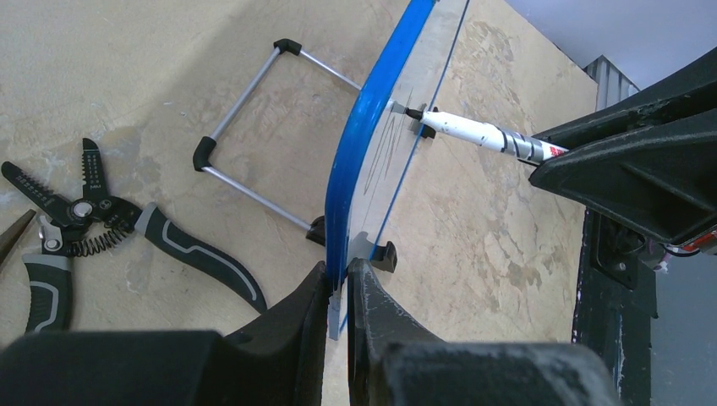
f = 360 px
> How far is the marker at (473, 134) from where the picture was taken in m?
0.144
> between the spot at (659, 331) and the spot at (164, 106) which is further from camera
spot at (659, 331)
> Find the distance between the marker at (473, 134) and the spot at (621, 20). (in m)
0.600
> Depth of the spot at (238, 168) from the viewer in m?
0.277
